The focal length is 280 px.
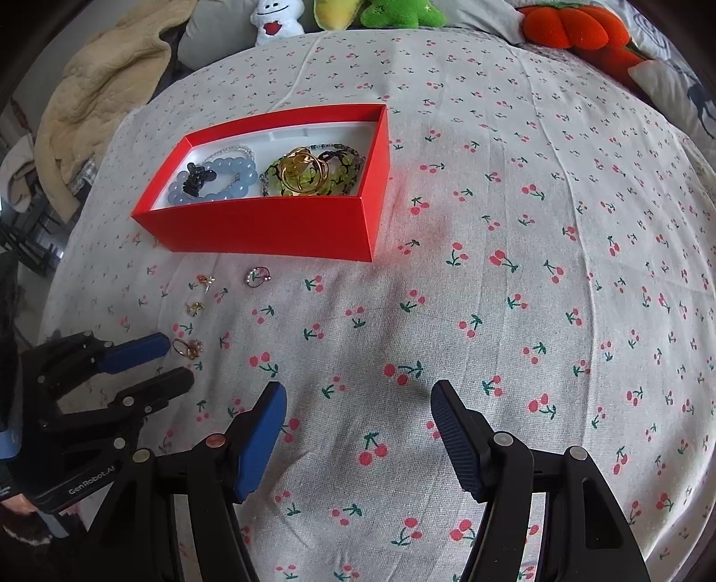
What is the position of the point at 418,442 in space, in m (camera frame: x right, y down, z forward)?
(0.028, 0.061, 0.119)

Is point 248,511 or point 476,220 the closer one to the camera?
point 248,511

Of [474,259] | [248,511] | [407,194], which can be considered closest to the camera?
[248,511]

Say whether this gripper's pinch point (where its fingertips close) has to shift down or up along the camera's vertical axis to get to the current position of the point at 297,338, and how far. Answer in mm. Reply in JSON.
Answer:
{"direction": "up", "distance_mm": 23}

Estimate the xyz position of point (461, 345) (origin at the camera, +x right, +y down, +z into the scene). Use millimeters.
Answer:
(52, 15, 134)

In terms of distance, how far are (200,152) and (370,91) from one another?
186 millimetres

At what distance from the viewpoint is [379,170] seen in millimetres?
146

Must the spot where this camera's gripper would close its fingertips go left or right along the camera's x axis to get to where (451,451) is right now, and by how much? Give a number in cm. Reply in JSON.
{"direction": "right", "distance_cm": 3.2}

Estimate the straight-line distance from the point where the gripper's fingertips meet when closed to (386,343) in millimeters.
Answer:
28

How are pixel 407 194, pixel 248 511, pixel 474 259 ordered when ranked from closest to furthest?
1. pixel 248 511
2. pixel 474 259
3. pixel 407 194

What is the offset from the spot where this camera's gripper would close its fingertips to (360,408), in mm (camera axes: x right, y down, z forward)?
(-1, 10, 3)

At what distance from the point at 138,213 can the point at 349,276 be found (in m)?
0.163

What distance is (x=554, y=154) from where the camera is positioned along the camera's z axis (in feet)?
0.567

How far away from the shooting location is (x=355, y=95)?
223 mm

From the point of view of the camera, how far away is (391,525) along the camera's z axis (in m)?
0.100

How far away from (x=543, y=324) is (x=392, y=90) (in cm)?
26.7

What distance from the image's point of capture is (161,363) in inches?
6.23

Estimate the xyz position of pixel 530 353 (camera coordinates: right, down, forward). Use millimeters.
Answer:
(92, 21, 126)

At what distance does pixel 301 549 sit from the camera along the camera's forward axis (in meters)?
0.099

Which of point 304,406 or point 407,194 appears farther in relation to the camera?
point 407,194

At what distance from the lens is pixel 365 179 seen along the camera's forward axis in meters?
0.115

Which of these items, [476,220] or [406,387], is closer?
[406,387]

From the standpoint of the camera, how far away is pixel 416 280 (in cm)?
15.0

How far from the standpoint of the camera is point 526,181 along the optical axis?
163mm

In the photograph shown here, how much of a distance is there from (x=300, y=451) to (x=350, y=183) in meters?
0.144

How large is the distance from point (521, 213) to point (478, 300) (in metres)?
0.079

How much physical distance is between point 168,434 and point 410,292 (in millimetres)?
179
